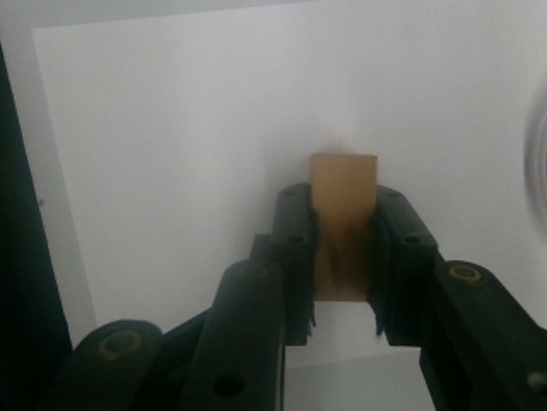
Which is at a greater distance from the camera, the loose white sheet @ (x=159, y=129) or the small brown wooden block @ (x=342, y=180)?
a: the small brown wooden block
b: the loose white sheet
b
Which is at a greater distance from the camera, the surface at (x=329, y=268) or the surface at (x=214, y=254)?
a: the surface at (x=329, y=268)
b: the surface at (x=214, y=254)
b
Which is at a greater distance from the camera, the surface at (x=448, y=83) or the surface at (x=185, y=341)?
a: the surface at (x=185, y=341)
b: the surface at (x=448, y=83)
b
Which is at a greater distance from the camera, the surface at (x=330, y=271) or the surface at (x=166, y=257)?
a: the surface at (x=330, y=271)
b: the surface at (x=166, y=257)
b
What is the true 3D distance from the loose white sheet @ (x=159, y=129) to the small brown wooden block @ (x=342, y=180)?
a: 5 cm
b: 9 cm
a
